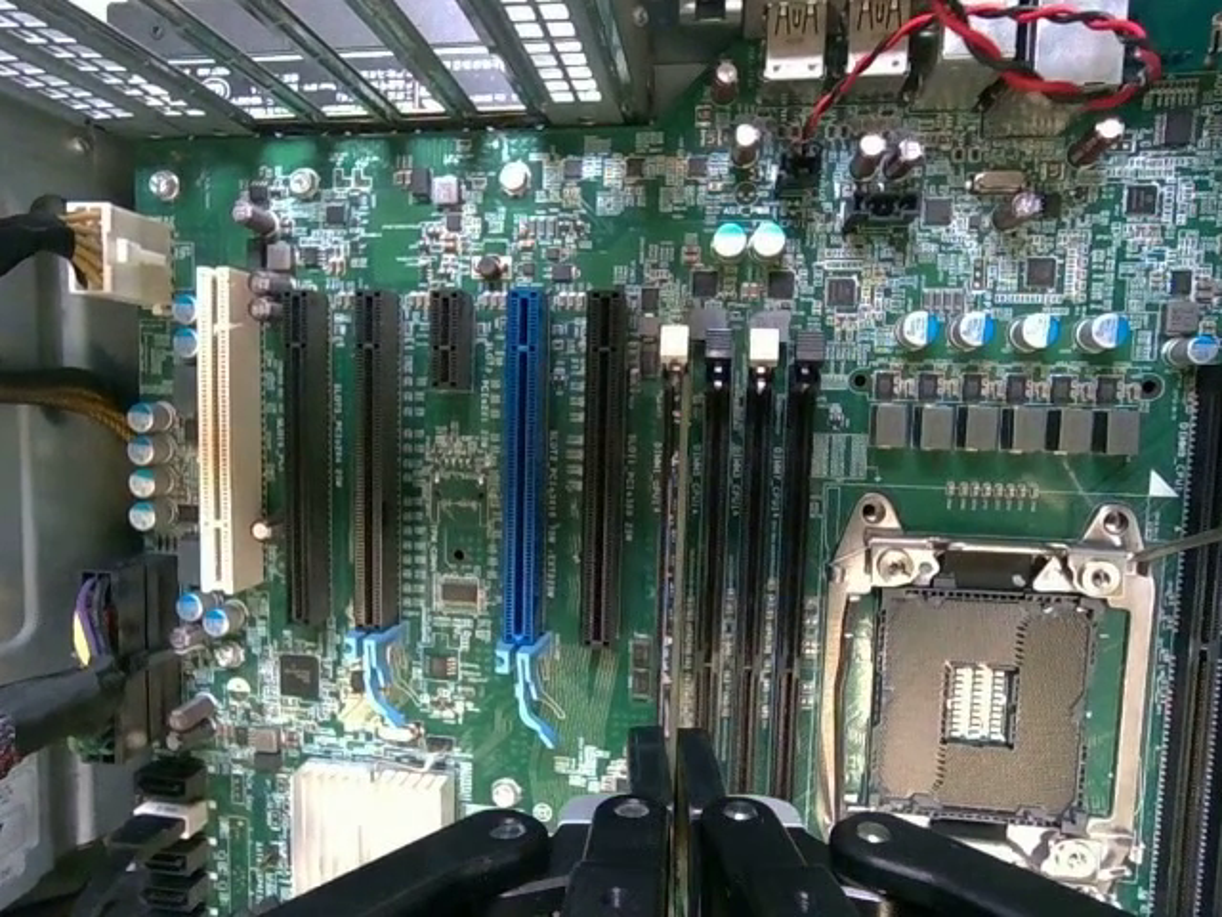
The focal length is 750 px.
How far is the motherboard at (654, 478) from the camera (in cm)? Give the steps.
Real span ≈ 27.1 cm
Edges: (140, 477), (1190, 480)
Apparent span = √((1190 - 140)² + (480 - 477)²) = 1050 px
Depth = focal length × real span / apparent span = 750 × 27.1 / 1050 = 19.4 cm
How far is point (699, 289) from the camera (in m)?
0.190
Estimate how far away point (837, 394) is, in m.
0.188
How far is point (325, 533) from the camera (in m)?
0.207
